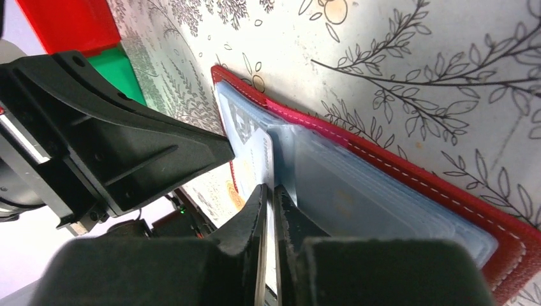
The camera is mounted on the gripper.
Looking through the camera, the point at (337,77) is about 92 millimeters away.
The nearer to the camera, of the point at (447,27) and the point at (374,171), is the point at (447,27).
Along the camera's viewing axis, the point at (39,125) is 144 millimeters out.
The point at (113,183) is at a depth of 171 millimeters.
